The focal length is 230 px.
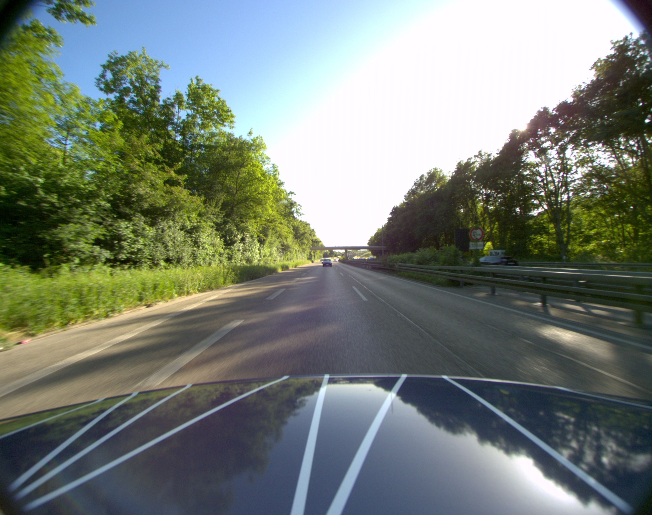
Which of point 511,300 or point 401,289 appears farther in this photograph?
point 401,289

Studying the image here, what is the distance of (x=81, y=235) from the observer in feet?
29.1

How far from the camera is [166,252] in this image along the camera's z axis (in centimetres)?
1310

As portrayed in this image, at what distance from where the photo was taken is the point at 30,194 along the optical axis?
894 cm

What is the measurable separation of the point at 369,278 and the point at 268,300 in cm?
1041

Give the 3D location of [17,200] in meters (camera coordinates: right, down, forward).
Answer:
(-12.57, -2.41, 9.29)

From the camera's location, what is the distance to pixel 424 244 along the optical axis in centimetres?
5575

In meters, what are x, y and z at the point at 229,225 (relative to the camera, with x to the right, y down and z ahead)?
(-10.48, -3.70, 24.47)

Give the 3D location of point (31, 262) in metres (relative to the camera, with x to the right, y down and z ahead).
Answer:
(-11.32, 0.09, 8.77)

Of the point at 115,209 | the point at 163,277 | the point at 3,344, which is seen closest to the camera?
the point at 3,344

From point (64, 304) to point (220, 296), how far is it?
494 cm

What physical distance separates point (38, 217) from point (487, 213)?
49.1m

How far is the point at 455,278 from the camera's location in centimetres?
1048

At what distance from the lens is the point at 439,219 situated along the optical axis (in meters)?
40.8

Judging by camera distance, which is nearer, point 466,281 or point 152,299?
point 152,299

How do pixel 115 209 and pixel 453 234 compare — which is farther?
pixel 453 234

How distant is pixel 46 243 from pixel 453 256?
18059 millimetres

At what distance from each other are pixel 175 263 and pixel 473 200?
41356mm

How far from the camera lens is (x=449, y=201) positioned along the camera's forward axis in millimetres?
39528

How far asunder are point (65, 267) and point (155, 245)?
12.6 feet

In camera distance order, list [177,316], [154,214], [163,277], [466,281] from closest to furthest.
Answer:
[177,316] → [466,281] → [163,277] → [154,214]

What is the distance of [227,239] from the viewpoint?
72.1 ft

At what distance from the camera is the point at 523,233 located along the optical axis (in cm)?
3072
